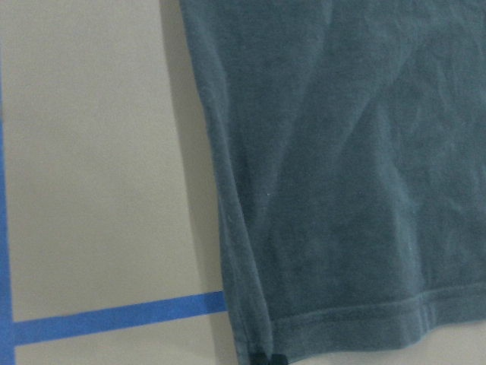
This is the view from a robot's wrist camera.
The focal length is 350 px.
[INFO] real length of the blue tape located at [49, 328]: 9 cm.
